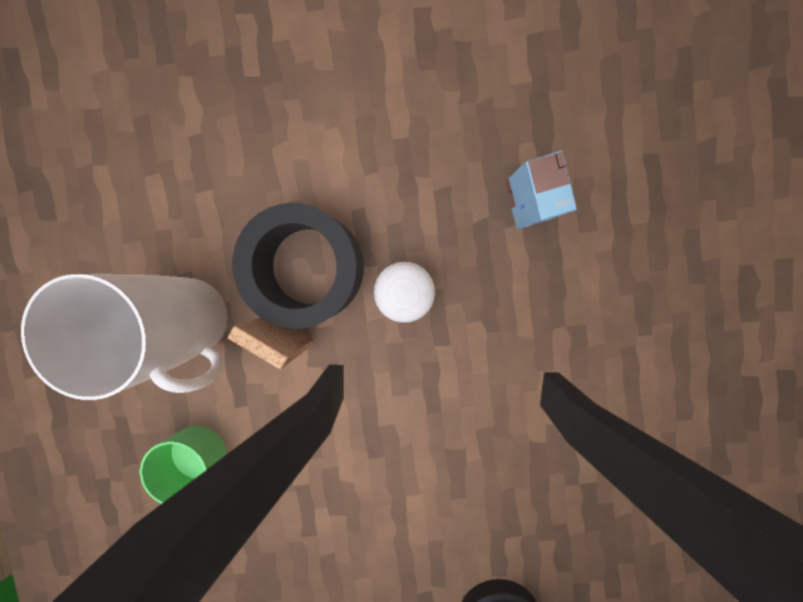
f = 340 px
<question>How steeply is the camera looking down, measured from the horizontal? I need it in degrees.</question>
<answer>85</answer>
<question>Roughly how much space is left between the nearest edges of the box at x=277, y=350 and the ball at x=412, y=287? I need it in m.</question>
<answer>0.08</answer>
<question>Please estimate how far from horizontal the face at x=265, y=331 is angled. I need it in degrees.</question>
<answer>90</answer>
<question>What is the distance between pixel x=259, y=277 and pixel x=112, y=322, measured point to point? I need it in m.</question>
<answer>0.14</answer>
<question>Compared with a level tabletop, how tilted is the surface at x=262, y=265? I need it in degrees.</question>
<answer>90</answer>
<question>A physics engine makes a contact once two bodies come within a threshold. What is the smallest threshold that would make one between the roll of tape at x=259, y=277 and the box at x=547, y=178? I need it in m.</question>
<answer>0.16</answer>
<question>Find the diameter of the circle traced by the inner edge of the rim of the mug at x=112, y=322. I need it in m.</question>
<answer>0.09</answer>
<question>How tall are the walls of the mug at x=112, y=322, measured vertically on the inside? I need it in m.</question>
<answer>0.11</answer>
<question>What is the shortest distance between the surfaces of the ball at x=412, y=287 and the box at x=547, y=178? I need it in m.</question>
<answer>0.10</answer>
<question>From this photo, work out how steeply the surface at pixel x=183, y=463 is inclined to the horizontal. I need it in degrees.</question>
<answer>1</answer>
